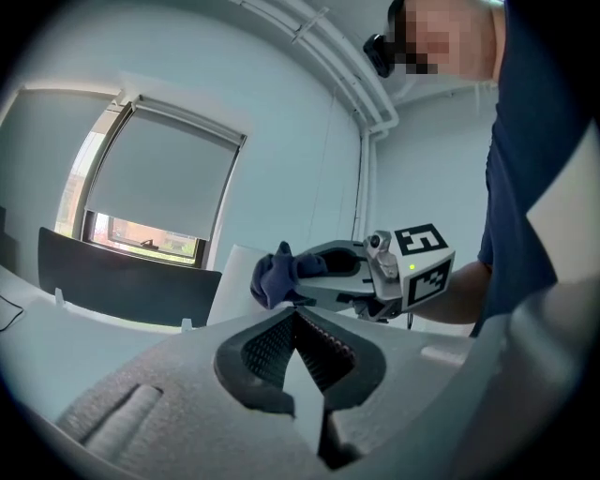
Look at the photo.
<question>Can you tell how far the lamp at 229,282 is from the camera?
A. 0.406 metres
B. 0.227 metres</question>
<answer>B. 0.227 metres</answer>
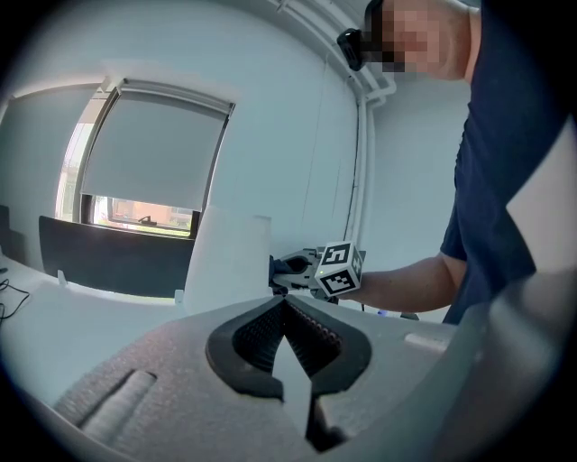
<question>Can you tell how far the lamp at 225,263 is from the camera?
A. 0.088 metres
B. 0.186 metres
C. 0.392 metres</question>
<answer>B. 0.186 metres</answer>
